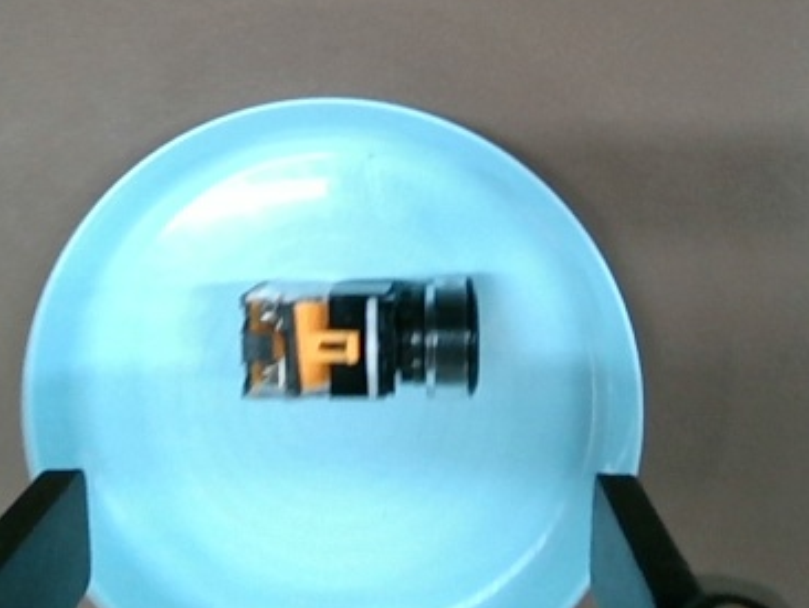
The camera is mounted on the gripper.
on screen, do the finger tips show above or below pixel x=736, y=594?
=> above
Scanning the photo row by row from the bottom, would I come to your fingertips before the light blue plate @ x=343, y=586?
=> no
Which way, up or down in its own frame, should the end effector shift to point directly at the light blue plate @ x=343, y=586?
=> down
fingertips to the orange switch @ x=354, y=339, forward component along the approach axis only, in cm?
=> 7.4 centimetres
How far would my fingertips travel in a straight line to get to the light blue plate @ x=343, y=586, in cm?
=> 12.0 centimetres
